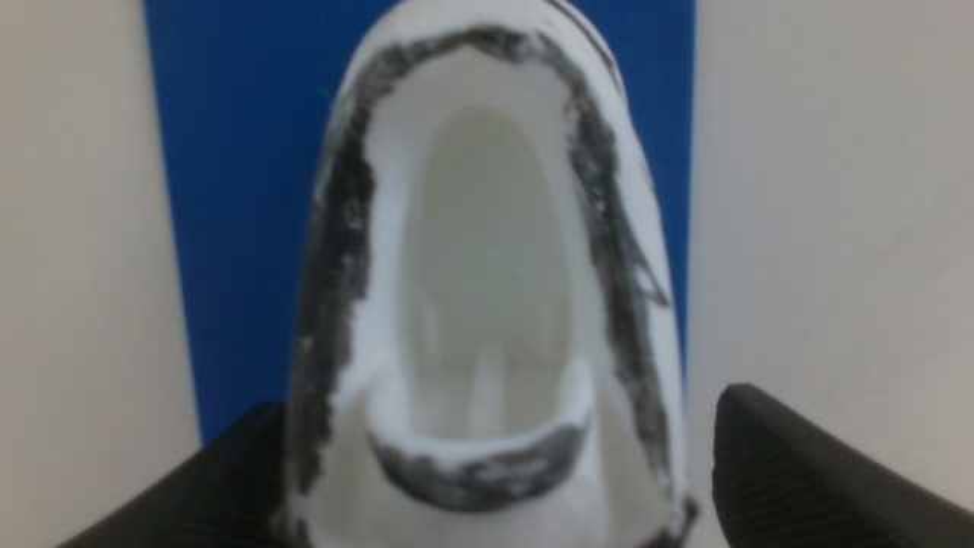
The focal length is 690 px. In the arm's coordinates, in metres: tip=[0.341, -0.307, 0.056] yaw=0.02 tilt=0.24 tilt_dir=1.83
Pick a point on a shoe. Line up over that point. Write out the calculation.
Shoe: at (489, 229)
Going straight down, the gripper lands at: (509, 453)
Gap right in the picture ≈ -0.004 m
Gap up in the picture ≈ 0.037 m
Picture right, in the arm's axes = (cos(yaw), sin(yaw)) = (cos(0.02), sin(0.02)) = (1.000, 0.020)
Picture up, in the arm's axes = (-sin(yaw), cos(yaw)) = (-0.020, 1.000)
Move = gap right × picture right + gap up × picture up = -0.004 × (1.000, 0.020) + 0.037 × (-0.020, 1.000) = (-0.005, 0.037) m
Goal = tip + move = (0.341, -0.307) + (-0.005, 0.037) = (0.336, -0.270) m
Length of the move = √((-0.005)² + 0.037²) = 0.037 m
Lined up already (within 0.02 m)? 0.037 ≥ 0.02, so no
